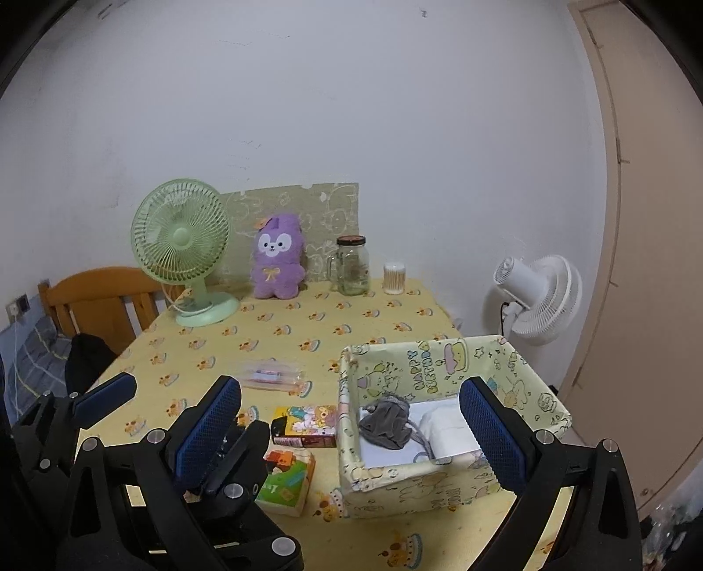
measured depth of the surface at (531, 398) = 216 mm
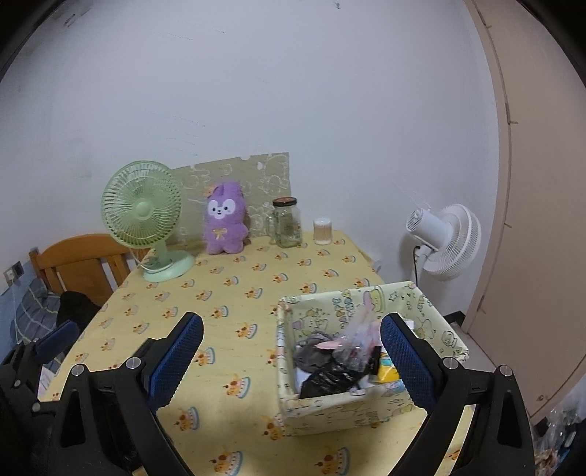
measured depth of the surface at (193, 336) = 97 mm
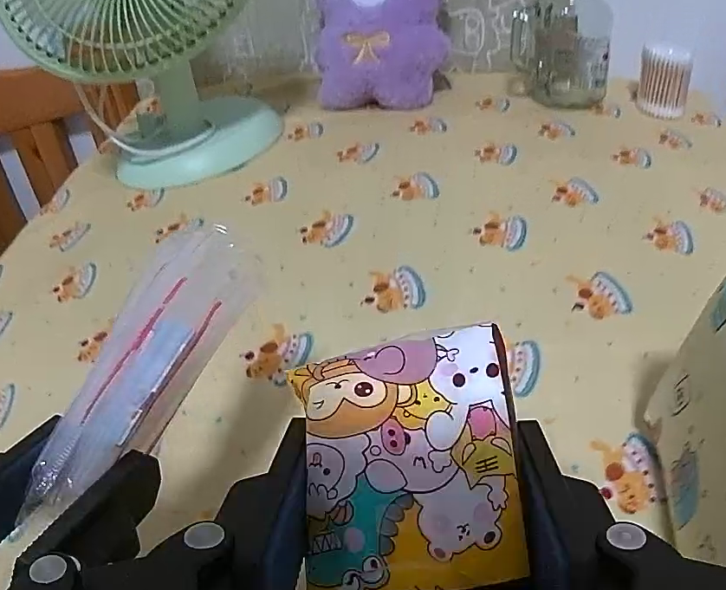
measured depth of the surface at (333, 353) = 278 mm
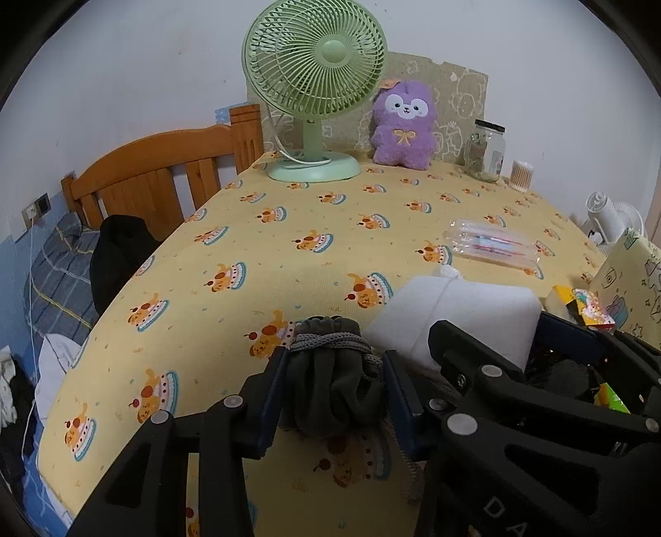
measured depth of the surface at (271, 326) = 165 mm
